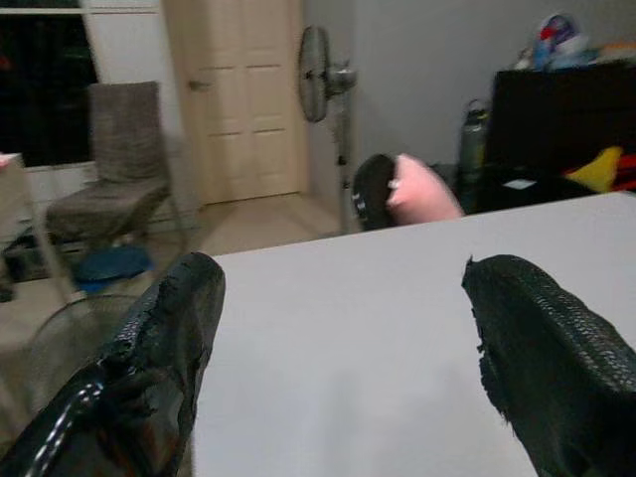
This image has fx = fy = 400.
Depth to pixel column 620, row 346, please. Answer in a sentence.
It's about 6.3 centimetres away.
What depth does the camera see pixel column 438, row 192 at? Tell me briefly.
Approximately 90.0 centimetres.
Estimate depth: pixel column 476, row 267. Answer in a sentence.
The depth is 9.6 centimetres.
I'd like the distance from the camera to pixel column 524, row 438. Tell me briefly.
7.8 centimetres, roughly.
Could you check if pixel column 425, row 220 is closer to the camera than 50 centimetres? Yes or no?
No
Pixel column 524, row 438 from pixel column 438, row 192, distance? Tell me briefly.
Somewhere around 86.4 centimetres.
